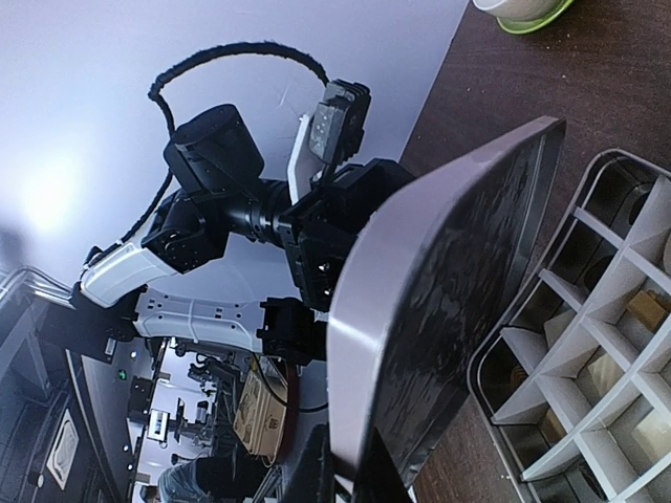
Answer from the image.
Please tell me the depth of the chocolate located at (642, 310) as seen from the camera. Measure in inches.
Approximately 6 in.

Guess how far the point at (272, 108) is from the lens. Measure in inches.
Approximately 22 in.

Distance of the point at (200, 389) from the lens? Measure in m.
Approximately 3.45 m.

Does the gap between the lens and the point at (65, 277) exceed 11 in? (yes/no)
Yes.

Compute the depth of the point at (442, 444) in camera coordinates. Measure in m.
Approximately 0.30 m.

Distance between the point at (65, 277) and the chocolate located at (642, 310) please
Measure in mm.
Approximately 952 mm.

